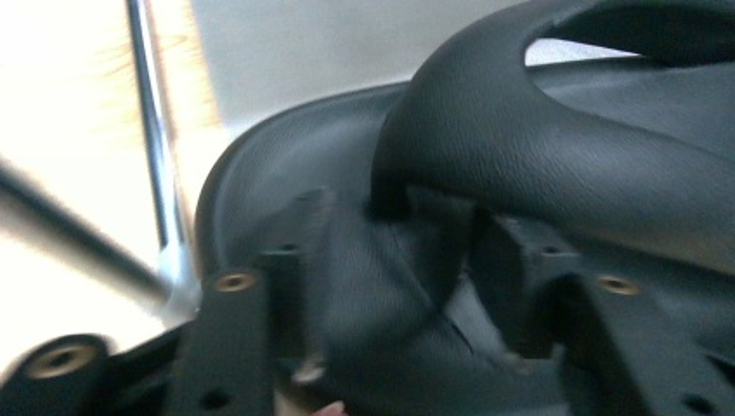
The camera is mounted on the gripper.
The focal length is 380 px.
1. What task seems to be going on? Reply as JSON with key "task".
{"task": "unclear; the gripper is positioned close to a black, chair-like object, perhaps to grasp or move it"}
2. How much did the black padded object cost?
Can't tell from the photo.
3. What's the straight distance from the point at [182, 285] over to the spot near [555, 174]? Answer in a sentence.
The straight-line distance between the point at [182, 285] and the spot near [555, 174] is 117 millimetres.
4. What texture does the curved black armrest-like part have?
It has a fine, leather-like grain with small wrinkles.
